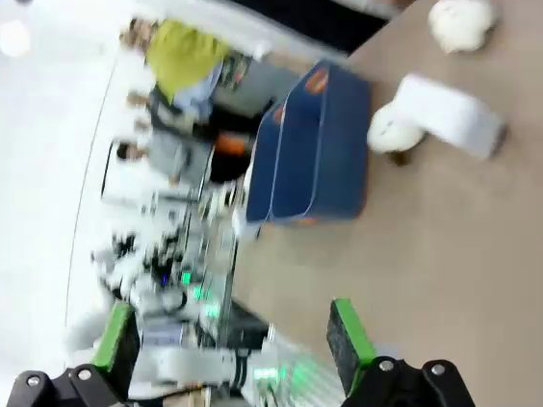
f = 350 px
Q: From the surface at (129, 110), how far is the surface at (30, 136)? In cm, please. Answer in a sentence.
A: That's roughly 121 centimetres.
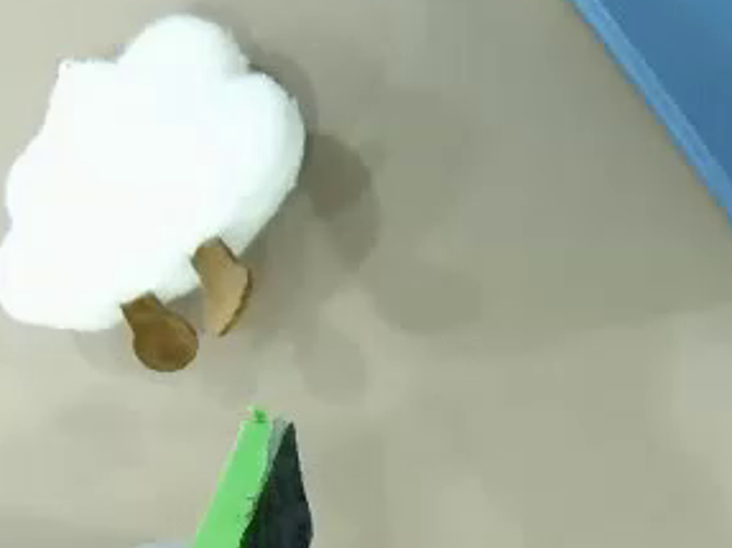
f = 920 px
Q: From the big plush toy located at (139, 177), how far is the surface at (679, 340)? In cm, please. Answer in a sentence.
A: That's roughly 15 centimetres.
